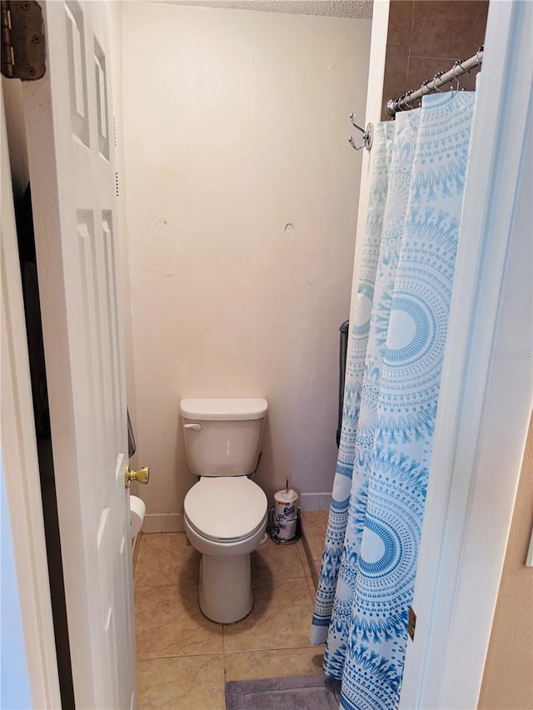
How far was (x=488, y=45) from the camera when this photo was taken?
0.59 meters

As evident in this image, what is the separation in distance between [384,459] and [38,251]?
95cm

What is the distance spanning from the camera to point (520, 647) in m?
0.70

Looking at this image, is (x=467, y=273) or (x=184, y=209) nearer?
(x=467, y=273)

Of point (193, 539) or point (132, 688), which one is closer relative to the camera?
point (132, 688)

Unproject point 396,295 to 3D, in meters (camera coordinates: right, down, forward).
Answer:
(0.32, -0.14, 1.20)

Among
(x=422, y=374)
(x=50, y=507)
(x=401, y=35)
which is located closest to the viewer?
(x=50, y=507)

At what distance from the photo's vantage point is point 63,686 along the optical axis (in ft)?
2.97

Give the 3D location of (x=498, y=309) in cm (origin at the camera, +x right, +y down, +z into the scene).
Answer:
(28, -6, 59)

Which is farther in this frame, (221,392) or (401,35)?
(221,392)

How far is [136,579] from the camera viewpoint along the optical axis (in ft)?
7.19

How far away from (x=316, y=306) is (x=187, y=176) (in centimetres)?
82

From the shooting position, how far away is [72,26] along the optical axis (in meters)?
0.72

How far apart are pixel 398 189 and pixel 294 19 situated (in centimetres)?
122

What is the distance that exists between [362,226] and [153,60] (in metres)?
1.13

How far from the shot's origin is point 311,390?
8.00 ft

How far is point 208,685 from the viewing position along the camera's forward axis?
1691mm

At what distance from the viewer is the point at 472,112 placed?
1054 millimetres

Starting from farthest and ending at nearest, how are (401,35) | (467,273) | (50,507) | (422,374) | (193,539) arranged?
(193,539)
(401,35)
(422,374)
(50,507)
(467,273)

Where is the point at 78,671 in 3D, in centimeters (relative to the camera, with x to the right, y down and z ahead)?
(-31, 53, 81)

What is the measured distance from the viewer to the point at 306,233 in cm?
224

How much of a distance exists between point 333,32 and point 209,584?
7.62 ft

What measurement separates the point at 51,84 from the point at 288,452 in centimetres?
212
